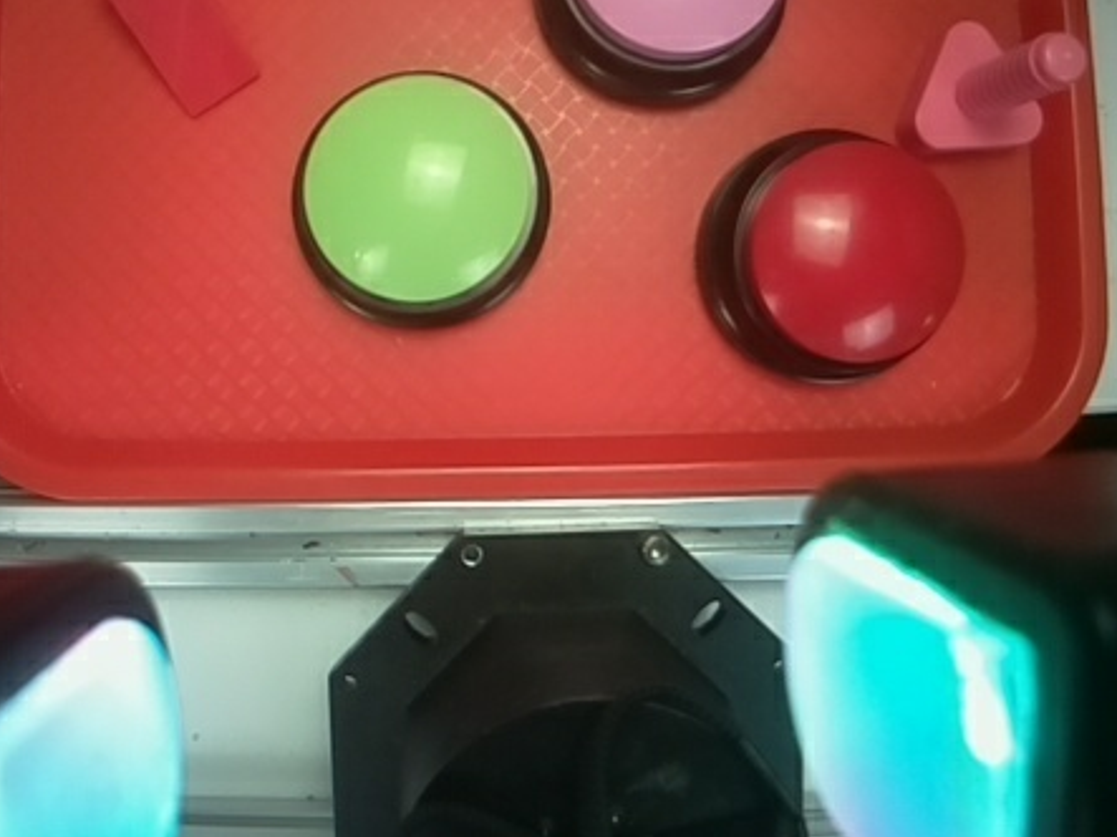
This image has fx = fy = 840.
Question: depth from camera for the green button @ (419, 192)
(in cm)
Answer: 25.1 cm

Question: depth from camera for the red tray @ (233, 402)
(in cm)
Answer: 28.4 cm

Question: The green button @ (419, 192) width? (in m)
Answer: 0.071 m

